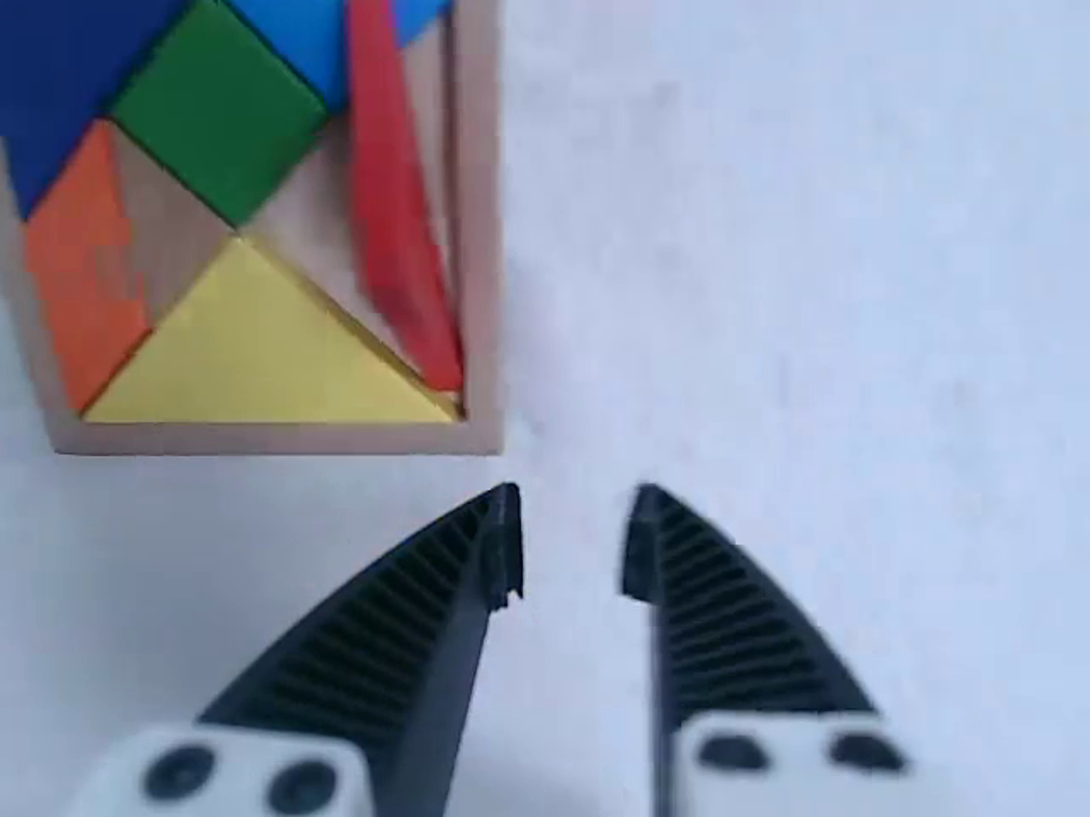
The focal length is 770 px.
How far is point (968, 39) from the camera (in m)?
0.162
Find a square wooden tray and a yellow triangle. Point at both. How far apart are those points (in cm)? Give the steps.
Square wooden tray: pixel (479, 206), depth ~ 17.6 cm
Yellow triangle: pixel (263, 349), depth ~ 19.0 cm
Difference in the image plane ~ 6.4 cm
Depth difference = 19.0 - 17.6 = 1.4 cm
Distance = sqrt(difference in the image plane**2 + depth difference**2) = sqrt(6.4**2 + 1.4**2) = 6.6 cm
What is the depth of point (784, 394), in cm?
19.5
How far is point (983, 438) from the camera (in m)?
0.197
